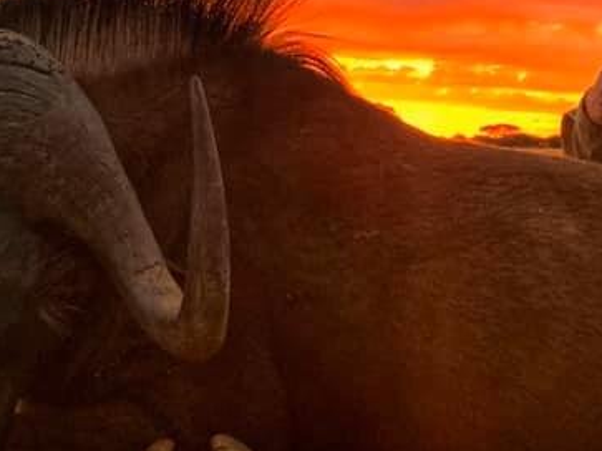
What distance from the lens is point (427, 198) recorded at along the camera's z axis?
4.41 m

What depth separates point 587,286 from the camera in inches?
167

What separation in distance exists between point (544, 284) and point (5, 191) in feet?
6.26

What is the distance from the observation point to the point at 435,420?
4.22 metres

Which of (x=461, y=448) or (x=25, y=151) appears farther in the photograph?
(x=461, y=448)

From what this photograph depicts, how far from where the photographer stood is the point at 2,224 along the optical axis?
3.35m

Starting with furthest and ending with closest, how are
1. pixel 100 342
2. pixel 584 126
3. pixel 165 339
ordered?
pixel 584 126, pixel 100 342, pixel 165 339

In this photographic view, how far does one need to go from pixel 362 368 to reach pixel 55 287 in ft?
4.09

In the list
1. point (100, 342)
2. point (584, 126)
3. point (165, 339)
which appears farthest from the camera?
point (584, 126)

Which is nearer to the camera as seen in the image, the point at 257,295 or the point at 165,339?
the point at 165,339

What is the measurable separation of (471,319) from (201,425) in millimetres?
1000

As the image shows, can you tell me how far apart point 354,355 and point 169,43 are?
1353mm

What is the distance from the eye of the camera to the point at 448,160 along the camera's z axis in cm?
459

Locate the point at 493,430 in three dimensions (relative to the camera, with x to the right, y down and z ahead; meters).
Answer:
(0.67, 0.71, 4.19)

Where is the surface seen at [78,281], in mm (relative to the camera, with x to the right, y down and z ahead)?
(-649, 160, 3579)

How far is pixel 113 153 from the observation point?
11.5 ft

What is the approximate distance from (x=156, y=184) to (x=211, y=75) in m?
0.54

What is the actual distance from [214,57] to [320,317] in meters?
1.08

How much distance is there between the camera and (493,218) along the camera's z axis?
435 centimetres

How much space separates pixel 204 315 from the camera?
3.11 metres

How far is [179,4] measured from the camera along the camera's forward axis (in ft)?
15.0

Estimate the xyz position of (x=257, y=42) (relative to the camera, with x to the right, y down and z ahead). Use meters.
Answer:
(-0.17, -0.71, 4.64)

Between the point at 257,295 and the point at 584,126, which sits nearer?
the point at 257,295
